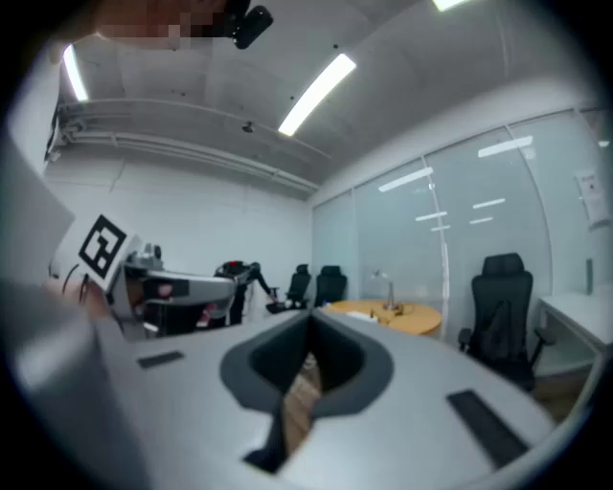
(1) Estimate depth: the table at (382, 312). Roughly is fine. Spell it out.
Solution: one hundred seven centimetres
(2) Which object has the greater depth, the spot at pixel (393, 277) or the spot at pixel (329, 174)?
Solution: the spot at pixel (329, 174)
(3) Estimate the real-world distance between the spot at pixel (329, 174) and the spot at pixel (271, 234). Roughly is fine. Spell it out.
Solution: one hundred sixty-four centimetres
